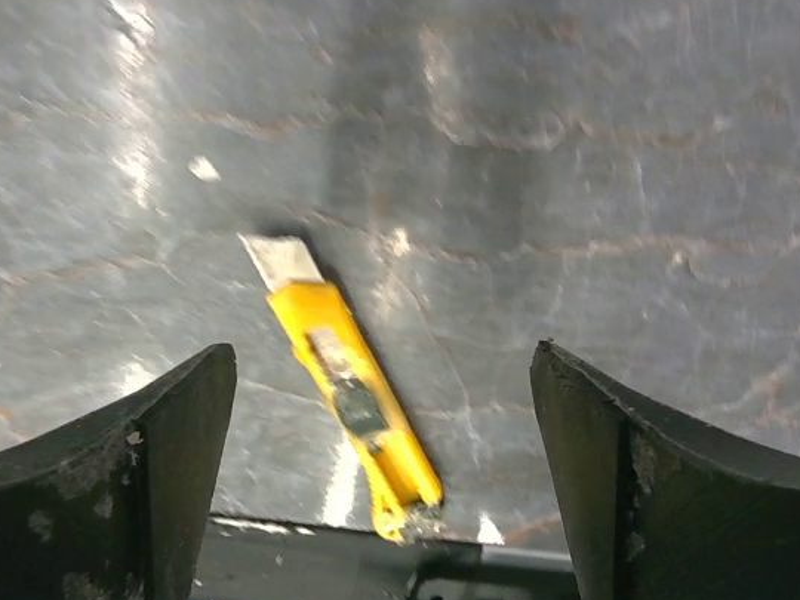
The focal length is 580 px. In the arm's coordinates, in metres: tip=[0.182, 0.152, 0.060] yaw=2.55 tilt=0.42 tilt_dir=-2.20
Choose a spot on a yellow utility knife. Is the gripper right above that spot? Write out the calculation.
Yellow utility knife: at (311, 310)
Where the gripper would land: (378, 275)
Gap right in the picture ≈ -0.022 m
Gap up in the picture ≈ -0.008 m
Picture right, in the arm's axes = (cos(yaw), sin(yaw)) = (cos(2.55), sin(2.55)) = (-0.830, 0.558)
Picture up, in the arm's axes = (-sin(yaw), cos(yaw)) = (-0.558, -0.830)
Move = gap right × picture right + gap up × picture up = -0.022 × (-0.830, 0.558) + (-0.008) × (-0.558, -0.830) = (0.023, -0.006) m
Goal = tip + move = (0.182, 0.152) + (0.023, -0.006) = (0.205, 0.146) m
Distance to move = √(0.023² + (-0.006)²) = 0.024 m
Lined up (within 0.02 m)? 0.024 ≥ 0.02, so no
